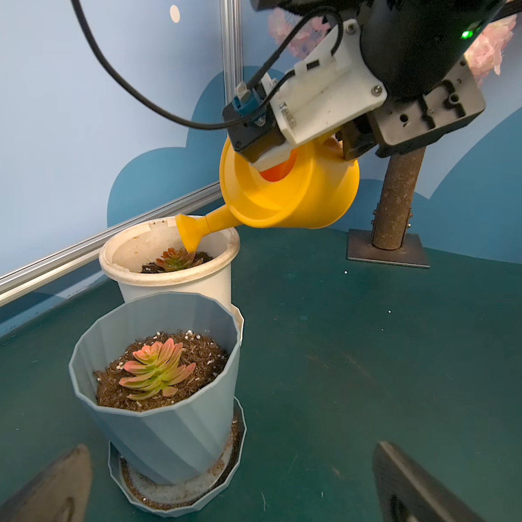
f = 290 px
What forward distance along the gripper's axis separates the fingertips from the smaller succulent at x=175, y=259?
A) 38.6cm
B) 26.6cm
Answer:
B
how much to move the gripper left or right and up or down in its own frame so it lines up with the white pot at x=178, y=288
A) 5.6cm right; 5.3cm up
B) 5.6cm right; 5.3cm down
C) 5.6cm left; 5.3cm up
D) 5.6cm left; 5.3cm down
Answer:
D
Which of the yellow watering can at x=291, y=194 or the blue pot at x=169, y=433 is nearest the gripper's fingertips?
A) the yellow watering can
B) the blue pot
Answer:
B
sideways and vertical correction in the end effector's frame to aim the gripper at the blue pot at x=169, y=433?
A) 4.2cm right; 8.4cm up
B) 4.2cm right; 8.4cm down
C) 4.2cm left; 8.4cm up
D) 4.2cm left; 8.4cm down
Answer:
D
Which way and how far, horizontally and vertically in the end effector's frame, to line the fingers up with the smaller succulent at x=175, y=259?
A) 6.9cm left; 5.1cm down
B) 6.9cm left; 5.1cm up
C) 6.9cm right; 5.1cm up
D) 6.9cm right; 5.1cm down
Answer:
A
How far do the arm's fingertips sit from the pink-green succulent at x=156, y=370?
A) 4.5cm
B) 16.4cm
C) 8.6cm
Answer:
B
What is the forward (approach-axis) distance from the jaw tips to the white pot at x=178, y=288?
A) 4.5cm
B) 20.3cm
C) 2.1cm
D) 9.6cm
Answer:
B
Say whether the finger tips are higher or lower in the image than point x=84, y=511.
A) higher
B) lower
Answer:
A
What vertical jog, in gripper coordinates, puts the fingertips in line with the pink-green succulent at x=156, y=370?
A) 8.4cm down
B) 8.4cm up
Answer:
A
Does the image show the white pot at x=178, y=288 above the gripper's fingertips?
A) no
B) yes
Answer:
B
